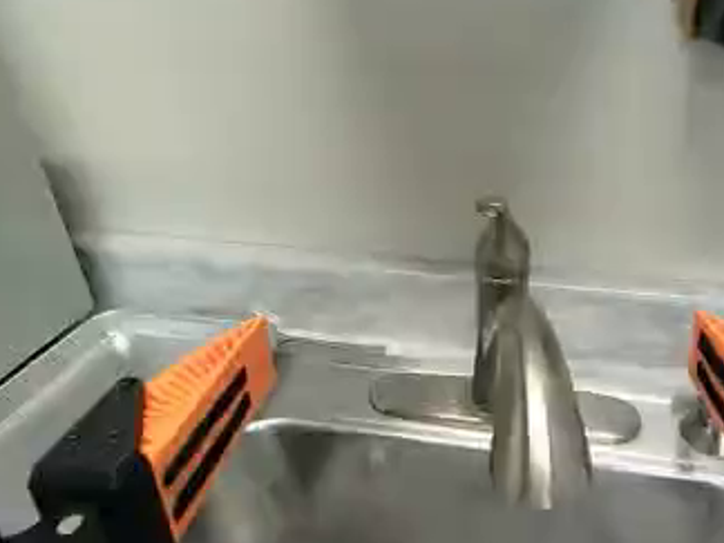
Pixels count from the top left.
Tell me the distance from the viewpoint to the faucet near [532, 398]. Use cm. I'd estimate 26.6 centimeters.
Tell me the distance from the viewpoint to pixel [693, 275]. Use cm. I'd estimate 48.8 centimeters.
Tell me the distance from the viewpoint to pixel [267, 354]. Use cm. I'd estimate 20.1 centimeters.
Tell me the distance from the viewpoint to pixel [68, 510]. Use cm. I'd estimate 12.4 centimeters.
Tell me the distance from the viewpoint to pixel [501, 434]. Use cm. I'd estimate 27.1 centimeters.
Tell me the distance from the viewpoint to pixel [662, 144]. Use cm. I'd estimate 43.3 centimeters.
